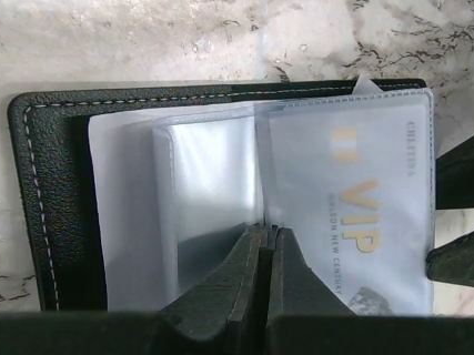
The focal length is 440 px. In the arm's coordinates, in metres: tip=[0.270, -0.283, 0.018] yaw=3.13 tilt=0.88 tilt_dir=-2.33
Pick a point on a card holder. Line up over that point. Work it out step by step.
Card holder: at (47, 121)
Where the gripper would land: (259, 233)
Gap right in the image: about -0.063 m
Gap up in the image: about 0.045 m
Image right, in the arm's axes = (cos(yaw), sin(yaw)) = (cos(3.13), sin(3.13)) = (-1.000, 0.012)
Image up, in the arm's axes = (-sin(yaw), cos(yaw)) = (-0.012, -1.000)
Move = gap right * image right + gap up * image up = -0.063 * (-1.000, 0.012) + 0.045 * (-0.012, -1.000) = (0.062, -0.046) m
Goal = tip + move = (0.270, -0.283) + (0.062, -0.046) = (0.332, -0.329) m
Length of the move = sqrt(0.062^2 + (-0.046)^2) = 0.077 m
Already lined up (within 0.02 m)? 0.077 >= 0.02, so no
